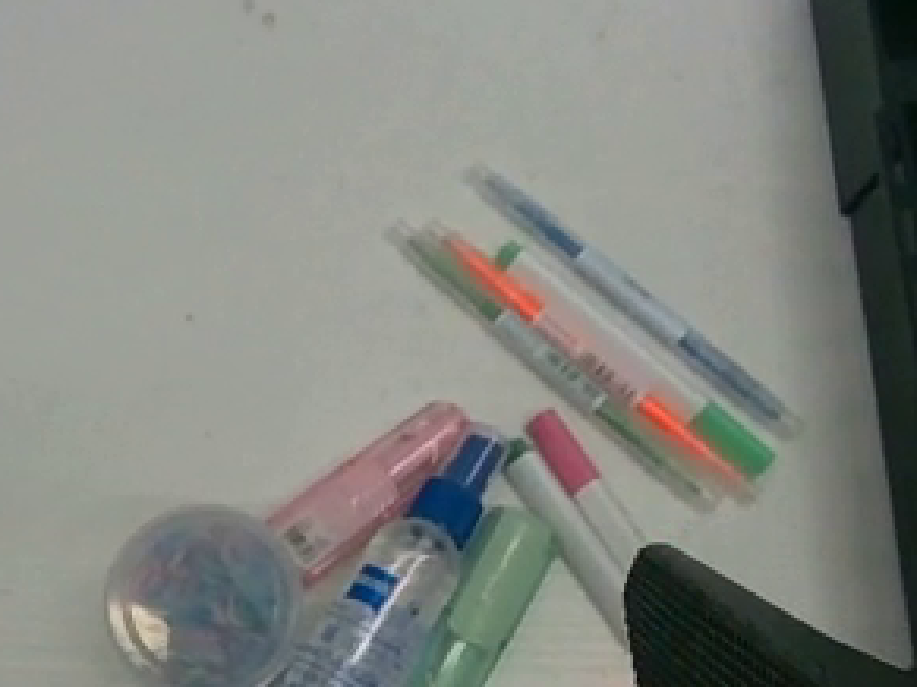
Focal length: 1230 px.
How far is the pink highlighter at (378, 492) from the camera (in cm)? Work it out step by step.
Actual span ≈ 2.6 cm
Endpoints: (351, 454), (395, 515)
Span in the image = √((395 - 351)² + (515 - 454)²) = 75 px
Depth = focal length × actual span / span in the image = 1230 × 2.6 / 75 = 42.6 cm
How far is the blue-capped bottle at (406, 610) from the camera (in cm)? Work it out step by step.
Actual span ≈ 3.0 cm
Endpoints: (357, 577), (433, 629)
Span in the image = √((433 - 357)² + (629 - 577)²) = 92 px
Depth = focal length × actual span / span in the image = 1230 × 3.0 / 92 = 40.1 cm
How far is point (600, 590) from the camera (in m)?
0.42
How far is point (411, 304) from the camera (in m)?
0.45
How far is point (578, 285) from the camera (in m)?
0.46
